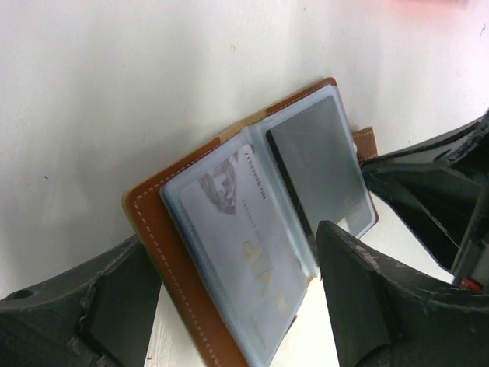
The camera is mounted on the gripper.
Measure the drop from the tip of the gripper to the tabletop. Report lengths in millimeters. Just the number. 22
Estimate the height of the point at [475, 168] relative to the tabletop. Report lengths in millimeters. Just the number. 88
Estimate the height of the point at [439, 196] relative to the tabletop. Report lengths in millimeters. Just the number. 62
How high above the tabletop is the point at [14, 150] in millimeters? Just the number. 0
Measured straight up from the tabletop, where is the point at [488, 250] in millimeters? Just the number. 93
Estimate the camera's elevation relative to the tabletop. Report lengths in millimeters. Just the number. 147
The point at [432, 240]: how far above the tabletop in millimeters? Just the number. 54
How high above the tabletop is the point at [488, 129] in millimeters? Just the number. 99
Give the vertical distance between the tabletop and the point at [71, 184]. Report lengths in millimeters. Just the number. 0
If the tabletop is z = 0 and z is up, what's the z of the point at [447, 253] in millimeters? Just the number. 62
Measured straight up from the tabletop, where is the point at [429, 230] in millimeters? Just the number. 52
